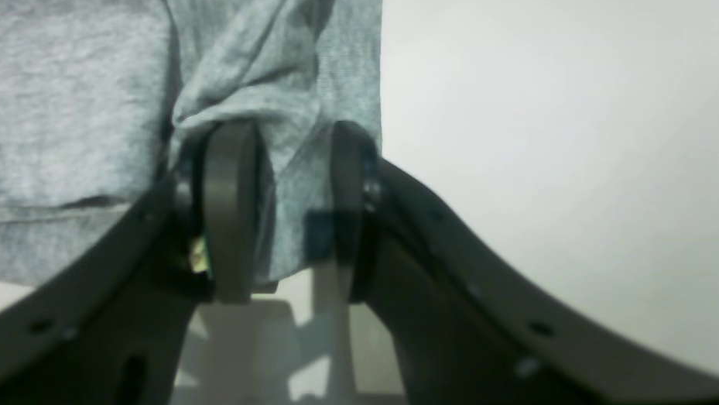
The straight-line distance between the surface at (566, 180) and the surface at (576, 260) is 21 mm.
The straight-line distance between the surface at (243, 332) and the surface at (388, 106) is 75 mm.
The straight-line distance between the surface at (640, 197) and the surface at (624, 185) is 5 mm.
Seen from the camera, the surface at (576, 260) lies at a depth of 120 mm.
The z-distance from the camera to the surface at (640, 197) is 119 mm.
